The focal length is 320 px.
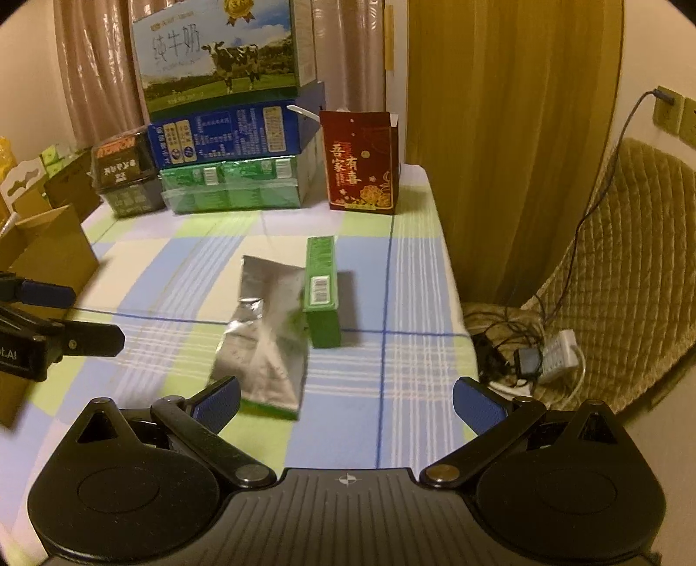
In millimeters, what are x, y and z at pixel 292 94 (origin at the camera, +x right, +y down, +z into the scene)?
(-76, -292, 388)

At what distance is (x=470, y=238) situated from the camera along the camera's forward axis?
0.767 m

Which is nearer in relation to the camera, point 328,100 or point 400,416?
point 400,416

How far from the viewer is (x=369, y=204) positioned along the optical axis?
0.488 metres

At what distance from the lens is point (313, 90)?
1.503ft

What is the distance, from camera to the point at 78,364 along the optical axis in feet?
1.013

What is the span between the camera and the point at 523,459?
0.184 ft

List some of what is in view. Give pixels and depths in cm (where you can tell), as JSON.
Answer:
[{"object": "padded chair", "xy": [627, 270], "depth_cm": 45.3}, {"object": "checked tablecloth", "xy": [413, 314], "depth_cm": 35.2}, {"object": "back stand stacked milk cartons", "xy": [231, 122], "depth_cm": 42.6}, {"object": "small green box", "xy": [322, 292], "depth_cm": 30.1}, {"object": "dark red gift bag", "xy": [361, 161], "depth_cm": 43.2}, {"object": "cardboard box", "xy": [48, 253]}]

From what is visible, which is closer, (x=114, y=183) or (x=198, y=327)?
(x=198, y=327)

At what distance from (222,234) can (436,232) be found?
331 millimetres

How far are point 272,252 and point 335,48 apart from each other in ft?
3.843

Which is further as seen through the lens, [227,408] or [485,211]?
[485,211]

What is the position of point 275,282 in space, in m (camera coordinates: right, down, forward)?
(-0.074, -0.020, 0.333)

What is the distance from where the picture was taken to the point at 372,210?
0.495 m

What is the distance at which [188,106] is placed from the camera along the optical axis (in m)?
0.404

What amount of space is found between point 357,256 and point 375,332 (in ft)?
0.427

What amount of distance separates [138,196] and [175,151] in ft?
0.487

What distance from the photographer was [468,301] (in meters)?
0.910
